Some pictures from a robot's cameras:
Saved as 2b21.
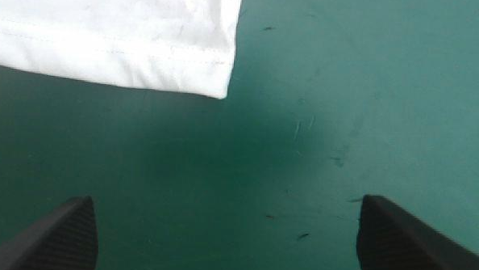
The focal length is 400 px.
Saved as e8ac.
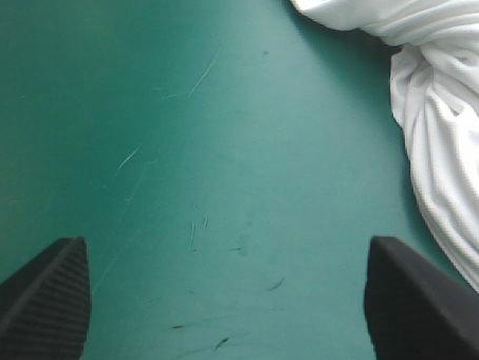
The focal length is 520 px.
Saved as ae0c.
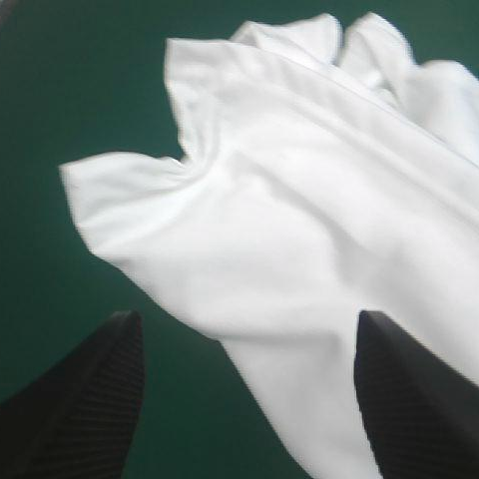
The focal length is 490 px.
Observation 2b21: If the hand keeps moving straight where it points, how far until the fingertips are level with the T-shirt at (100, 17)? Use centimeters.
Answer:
8.0 cm
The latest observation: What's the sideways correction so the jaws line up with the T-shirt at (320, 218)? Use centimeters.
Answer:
right by 4.3 cm
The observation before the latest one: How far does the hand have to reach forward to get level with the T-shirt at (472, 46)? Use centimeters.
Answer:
16.1 cm
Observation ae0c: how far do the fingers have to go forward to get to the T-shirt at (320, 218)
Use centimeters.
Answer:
15.0 cm
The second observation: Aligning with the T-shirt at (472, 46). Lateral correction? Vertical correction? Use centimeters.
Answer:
right by 12.7 cm, up by 2.2 cm
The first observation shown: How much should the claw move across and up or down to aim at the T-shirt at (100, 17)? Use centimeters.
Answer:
left by 5.5 cm, up by 5.3 cm
